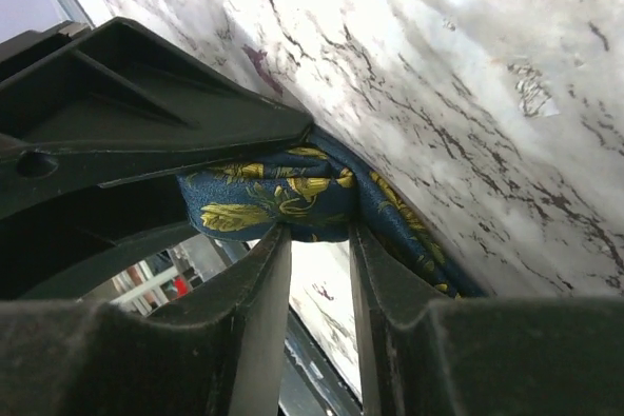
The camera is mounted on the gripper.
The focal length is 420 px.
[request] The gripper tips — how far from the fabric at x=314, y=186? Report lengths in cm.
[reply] 2.5
